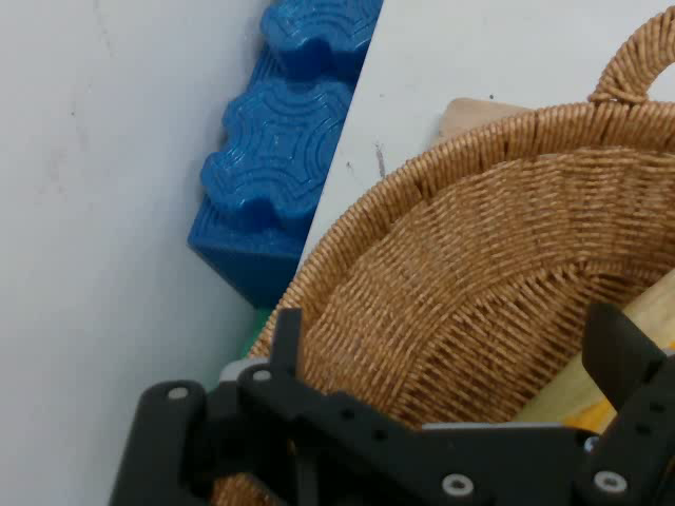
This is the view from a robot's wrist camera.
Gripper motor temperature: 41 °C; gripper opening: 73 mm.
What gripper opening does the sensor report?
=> The reported gripper opening is 73 mm.
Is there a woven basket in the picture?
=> Yes, a woven basket is present in the picture.
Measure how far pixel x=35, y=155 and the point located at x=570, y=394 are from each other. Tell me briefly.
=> I get 33.1 centimetres.
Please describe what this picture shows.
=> The picture shows a black gripper over a brown woven basket holding a pale yellowish object, with a blue textured item beside it on a white surface.
